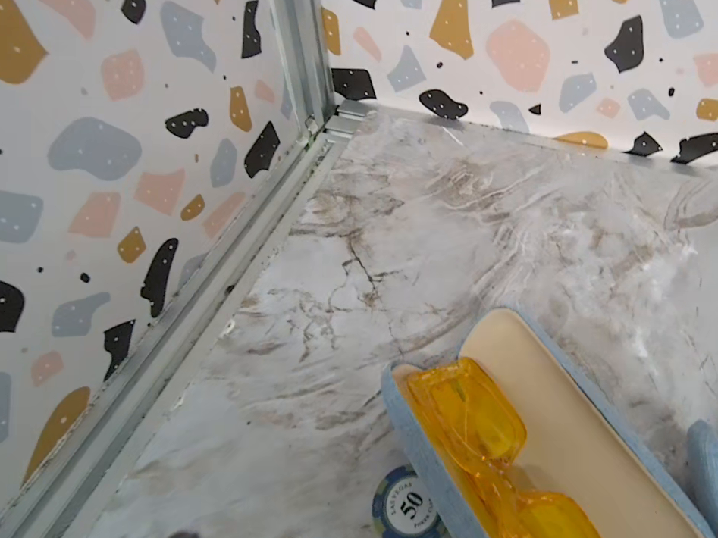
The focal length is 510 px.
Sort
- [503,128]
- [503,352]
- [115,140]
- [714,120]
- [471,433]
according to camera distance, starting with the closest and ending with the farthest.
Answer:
[471,433], [503,352], [115,140], [714,120], [503,128]

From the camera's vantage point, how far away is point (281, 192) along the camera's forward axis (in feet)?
1.499

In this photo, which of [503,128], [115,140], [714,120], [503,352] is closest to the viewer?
[503,352]

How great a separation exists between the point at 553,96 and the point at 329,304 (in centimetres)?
27.7

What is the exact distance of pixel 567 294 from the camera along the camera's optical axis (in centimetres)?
32.2

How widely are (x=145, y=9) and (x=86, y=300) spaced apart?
0.176 meters

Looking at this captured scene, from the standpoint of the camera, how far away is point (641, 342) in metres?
0.291

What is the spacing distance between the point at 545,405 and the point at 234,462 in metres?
0.162

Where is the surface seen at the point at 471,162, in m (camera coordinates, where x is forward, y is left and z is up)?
(0.425, -0.098, 0.085)

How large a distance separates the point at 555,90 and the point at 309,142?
235mm

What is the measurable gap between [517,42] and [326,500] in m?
0.370

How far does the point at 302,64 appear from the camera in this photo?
1.620ft

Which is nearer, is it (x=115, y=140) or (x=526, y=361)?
(x=526, y=361)

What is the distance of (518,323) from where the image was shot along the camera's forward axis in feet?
0.849

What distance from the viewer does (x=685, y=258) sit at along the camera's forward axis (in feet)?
1.081

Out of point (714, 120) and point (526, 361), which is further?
point (714, 120)

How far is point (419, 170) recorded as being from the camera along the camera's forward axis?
425mm

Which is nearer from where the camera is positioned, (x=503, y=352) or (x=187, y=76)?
(x=503, y=352)

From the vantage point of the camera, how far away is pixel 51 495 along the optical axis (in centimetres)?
33.9

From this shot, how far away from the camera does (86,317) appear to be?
0.364 metres

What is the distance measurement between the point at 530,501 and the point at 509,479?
2.5cm

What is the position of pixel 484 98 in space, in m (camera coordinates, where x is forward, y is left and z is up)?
(0.473, -0.122, 0.153)

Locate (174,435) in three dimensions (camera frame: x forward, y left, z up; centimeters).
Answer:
(29.8, 9.4, -8.3)
